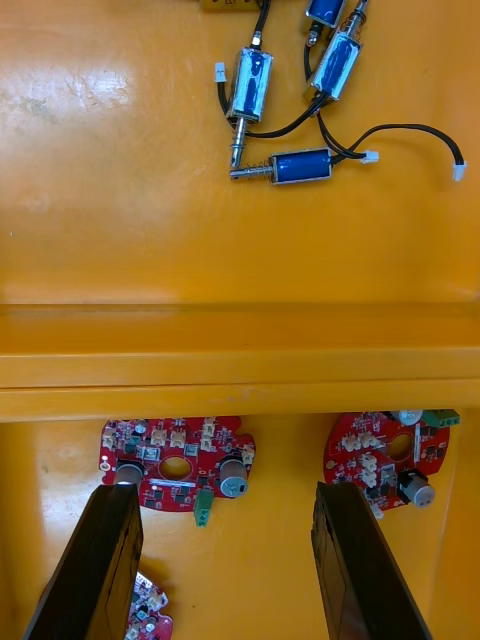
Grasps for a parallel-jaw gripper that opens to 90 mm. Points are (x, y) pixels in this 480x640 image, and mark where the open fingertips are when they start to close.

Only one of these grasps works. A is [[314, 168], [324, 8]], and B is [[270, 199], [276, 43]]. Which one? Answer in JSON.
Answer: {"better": "B", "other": "finger_hits_object"}

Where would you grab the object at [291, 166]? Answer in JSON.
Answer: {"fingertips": [[215, 47], [324, 194]]}

